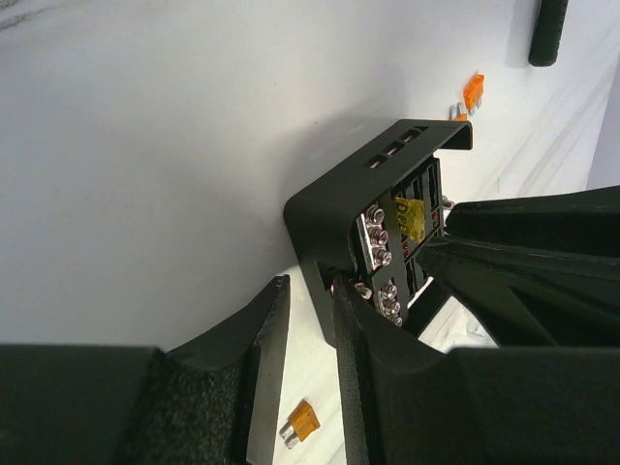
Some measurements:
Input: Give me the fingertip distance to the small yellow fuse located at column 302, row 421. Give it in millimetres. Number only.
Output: 80
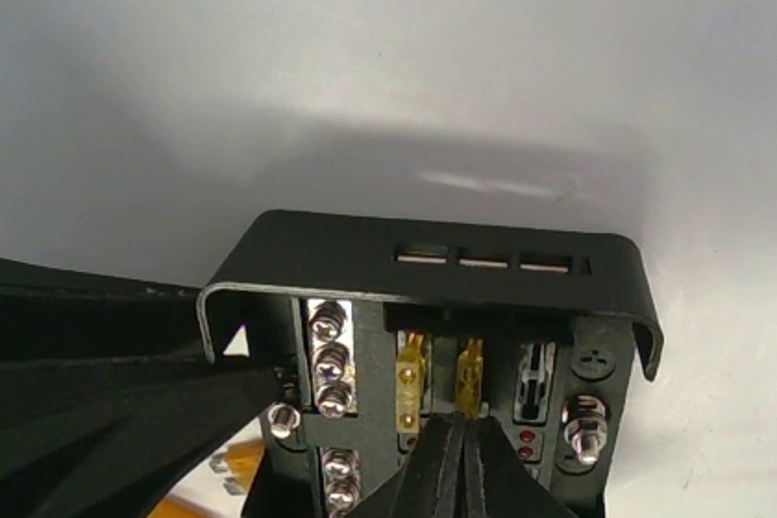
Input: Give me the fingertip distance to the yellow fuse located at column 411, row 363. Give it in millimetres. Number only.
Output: 16
